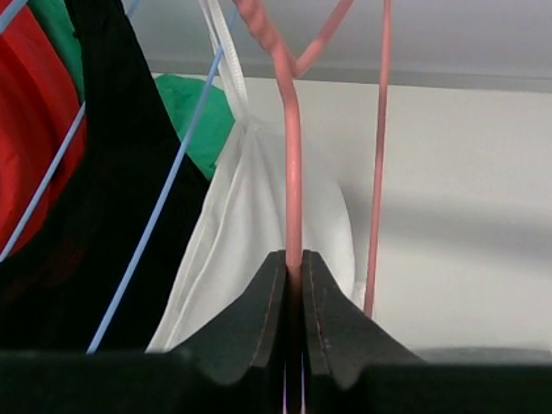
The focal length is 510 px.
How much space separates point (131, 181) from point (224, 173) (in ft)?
0.25

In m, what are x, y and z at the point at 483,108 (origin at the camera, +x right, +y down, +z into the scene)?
(0.236, -0.113, 0.571)

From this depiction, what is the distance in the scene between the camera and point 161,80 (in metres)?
0.67

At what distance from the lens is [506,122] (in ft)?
1.82

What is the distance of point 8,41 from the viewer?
428 millimetres

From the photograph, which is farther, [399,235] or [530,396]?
[399,235]

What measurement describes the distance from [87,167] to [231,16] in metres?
0.39

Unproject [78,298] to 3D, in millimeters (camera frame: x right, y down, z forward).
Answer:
(-133, 62, 350)

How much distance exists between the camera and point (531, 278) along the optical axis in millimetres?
477

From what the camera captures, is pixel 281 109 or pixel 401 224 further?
pixel 281 109

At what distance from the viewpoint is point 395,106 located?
2.010ft

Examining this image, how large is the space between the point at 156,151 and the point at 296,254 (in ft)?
0.95

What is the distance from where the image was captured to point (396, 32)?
58.9 cm

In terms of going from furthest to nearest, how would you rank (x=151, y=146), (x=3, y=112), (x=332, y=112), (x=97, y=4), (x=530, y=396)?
1. (x=332, y=112)
2. (x=3, y=112)
3. (x=151, y=146)
4. (x=97, y=4)
5. (x=530, y=396)

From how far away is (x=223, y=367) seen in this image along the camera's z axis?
0.07 meters

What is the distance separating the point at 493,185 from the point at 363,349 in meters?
0.50

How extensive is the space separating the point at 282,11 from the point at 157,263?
0.37 meters

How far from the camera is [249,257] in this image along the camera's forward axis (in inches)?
14.53

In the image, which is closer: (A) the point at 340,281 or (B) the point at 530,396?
(B) the point at 530,396

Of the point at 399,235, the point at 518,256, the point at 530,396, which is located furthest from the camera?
the point at 399,235

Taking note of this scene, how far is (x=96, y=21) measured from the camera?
338 mm

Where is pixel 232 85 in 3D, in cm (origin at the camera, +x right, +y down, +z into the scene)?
(-2.9, -8.1, 34.2)

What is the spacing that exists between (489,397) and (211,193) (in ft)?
1.07
